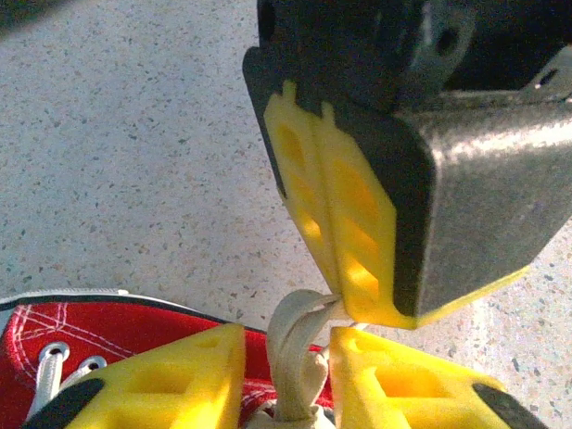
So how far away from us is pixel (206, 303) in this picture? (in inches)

7.1 inches from the camera.

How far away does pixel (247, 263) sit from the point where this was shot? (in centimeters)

It's roughly 18.8 centimeters from the lens.

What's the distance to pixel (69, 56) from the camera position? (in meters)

0.252 meters, roughly.

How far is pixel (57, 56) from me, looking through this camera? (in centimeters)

Approximately 25.2 centimeters.

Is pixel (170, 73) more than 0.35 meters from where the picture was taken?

no

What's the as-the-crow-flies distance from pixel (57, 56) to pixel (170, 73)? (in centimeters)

That's roughly 8.6 centimeters.

